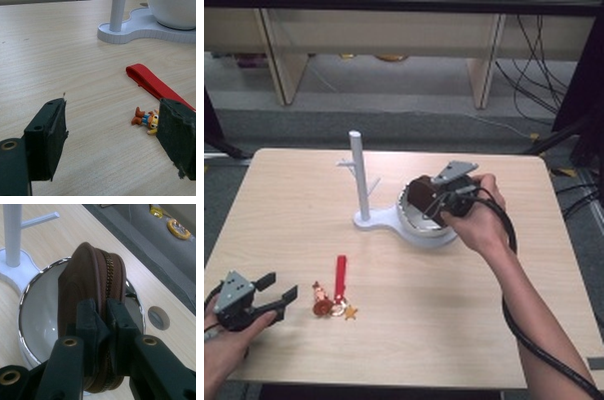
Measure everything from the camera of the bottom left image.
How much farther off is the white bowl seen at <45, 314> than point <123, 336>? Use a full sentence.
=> The range offset of the white bowl seen at <45, 314> beyond point <123, 336> is 10.9 cm.
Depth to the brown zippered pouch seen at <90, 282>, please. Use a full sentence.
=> The camera sees the brown zippered pouch seen at <90, 282> at a depth of 12.4 cm.
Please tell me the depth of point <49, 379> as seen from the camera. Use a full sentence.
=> The depth of point <49, 379> is 5.3 cm.
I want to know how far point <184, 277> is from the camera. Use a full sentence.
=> As far as I can tell, point <184, 277> is 167.0 cm from the camera.
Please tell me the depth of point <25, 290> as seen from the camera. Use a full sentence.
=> Point <25, 290> lies at roughly 16.0 cm from the camera.
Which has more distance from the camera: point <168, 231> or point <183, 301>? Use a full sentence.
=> Between point <183, 301> and point <168, 231>, the object deeper in the scene is point <168, 231>.
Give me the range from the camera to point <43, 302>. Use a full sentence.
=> Point <43, 302> has a depth from the camera of 18.5 cm.
